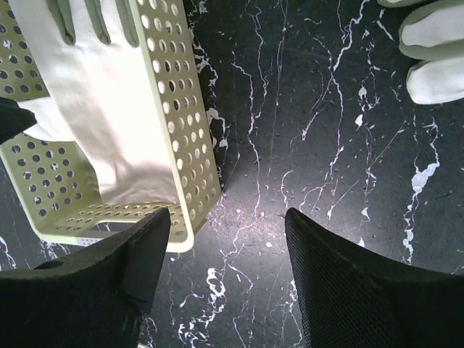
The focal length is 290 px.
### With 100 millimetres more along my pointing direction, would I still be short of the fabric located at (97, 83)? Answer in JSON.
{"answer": true}

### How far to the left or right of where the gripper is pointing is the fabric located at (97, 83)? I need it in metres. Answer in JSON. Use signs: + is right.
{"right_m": -0.136}

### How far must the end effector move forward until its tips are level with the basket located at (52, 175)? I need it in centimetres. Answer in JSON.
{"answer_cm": 12.9}

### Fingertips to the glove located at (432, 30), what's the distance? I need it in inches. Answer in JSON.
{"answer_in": 6.8}

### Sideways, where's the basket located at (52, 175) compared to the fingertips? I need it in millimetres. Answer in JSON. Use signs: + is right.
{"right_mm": -204}

